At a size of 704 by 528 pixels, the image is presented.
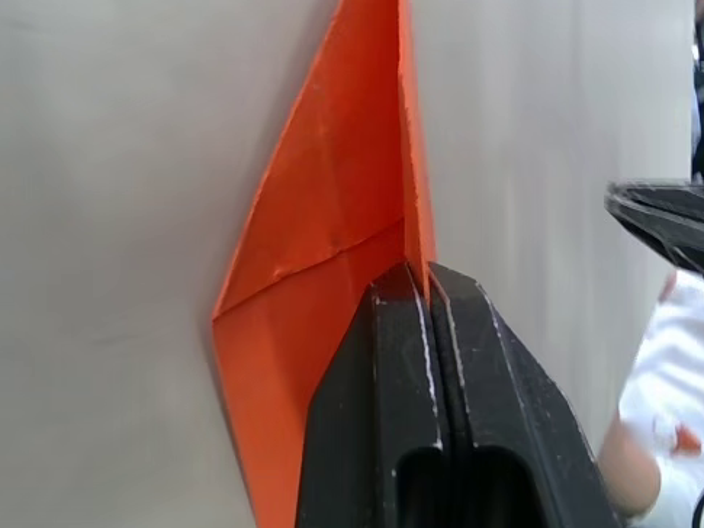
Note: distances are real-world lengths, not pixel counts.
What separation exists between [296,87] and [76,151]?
0.146 ft

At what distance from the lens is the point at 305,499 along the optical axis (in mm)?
58

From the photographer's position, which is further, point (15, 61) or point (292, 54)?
point (292, 54)

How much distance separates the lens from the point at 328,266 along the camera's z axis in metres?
0.120

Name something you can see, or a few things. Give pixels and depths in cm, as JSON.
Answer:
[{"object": "paper", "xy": [321, 247], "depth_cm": 11.8}]

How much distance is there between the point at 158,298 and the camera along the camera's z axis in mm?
94

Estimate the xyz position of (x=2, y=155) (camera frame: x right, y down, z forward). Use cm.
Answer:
(-4.6, -1.4, 7.6)

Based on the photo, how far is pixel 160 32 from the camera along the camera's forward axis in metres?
0.091

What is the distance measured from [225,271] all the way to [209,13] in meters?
0.045

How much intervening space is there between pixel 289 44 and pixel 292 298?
1.95 inches

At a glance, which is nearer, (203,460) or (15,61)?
(15,61)

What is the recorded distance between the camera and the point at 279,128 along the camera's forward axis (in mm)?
109

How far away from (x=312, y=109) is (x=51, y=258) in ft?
0.182

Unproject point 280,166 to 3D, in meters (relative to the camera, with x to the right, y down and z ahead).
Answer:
(-0.014, -0.019, 0.110)

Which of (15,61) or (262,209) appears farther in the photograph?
(262,209)

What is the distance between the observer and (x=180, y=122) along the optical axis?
3.73 inches

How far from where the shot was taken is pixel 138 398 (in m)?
0.093

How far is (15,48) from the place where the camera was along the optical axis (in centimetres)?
7.6
